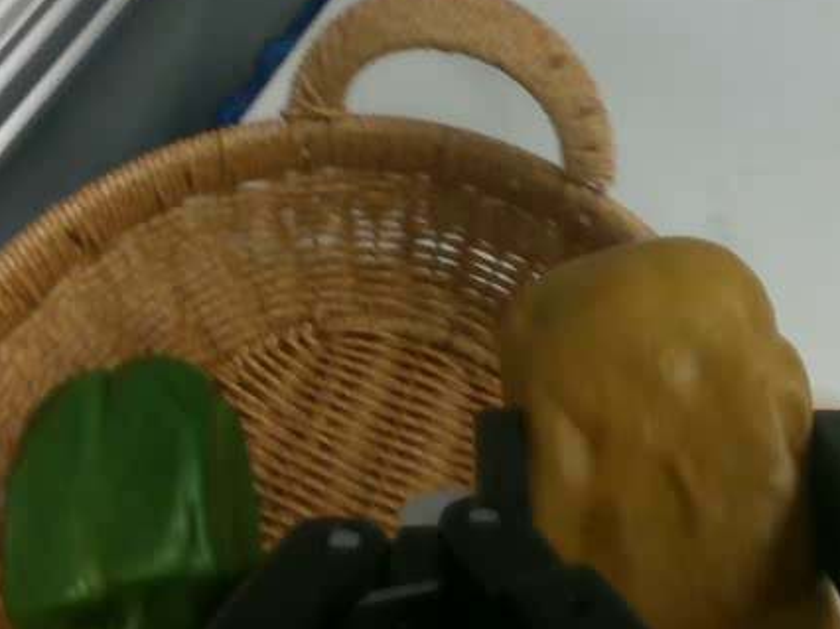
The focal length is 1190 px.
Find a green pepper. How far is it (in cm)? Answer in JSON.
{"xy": [129, 501], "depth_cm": 33.5}
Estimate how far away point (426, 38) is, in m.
0.366
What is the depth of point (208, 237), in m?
0.419
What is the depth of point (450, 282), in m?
0.429
